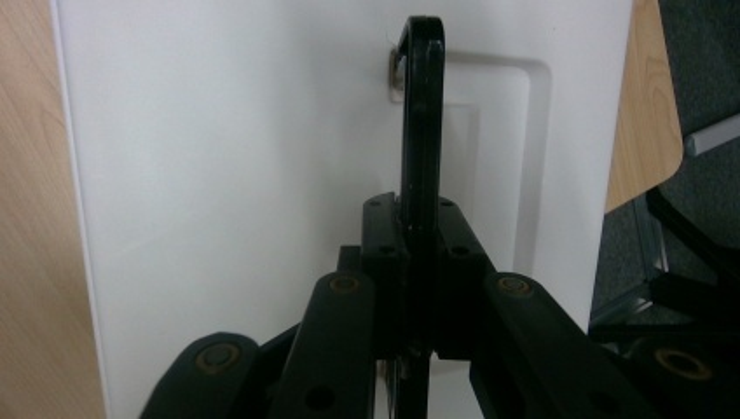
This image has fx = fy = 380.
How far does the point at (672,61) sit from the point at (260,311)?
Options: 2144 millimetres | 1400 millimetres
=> 1400 millimetres
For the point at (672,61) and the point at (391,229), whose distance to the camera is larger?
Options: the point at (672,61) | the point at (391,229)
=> the point at (672,61)
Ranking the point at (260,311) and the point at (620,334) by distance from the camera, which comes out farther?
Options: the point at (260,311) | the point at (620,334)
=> the point at (620,334)
